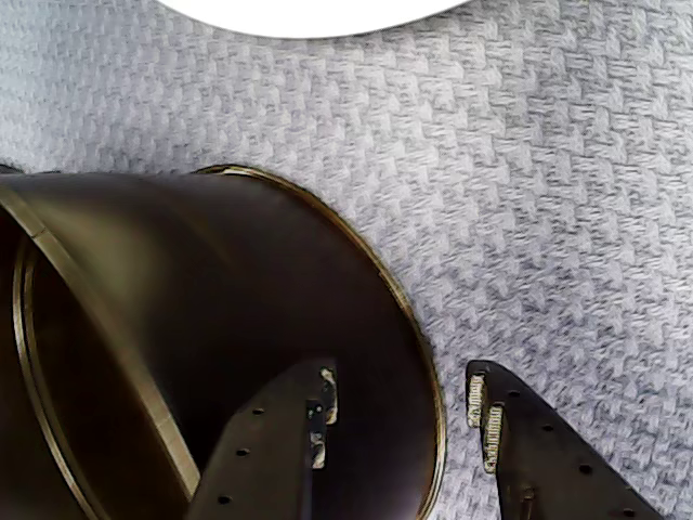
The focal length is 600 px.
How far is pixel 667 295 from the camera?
0.452ft

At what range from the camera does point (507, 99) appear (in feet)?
0.493

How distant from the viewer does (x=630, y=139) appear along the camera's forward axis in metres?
0.134

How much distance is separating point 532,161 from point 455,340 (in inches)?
2.30

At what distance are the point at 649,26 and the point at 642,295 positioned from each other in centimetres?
6.9

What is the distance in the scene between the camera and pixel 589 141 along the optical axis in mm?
141

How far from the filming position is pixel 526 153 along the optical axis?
0.151 metres

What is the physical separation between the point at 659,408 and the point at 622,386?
1.4cm

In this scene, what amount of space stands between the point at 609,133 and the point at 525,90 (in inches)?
0.98

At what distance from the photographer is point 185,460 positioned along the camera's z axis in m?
0.097

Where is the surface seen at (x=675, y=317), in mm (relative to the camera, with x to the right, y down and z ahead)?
(74, 16, 138)

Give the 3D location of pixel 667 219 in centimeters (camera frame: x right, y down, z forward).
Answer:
(6.9, -0.9, 13.4)

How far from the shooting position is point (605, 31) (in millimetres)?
130

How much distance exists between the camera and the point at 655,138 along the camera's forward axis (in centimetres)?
13.0

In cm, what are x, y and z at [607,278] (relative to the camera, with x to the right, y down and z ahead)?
(5.7, 0.6, 14.7)

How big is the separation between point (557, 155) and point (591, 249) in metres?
0.026

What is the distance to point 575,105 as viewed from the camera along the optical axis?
0.461 ft

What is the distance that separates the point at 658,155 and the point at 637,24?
0.034 m
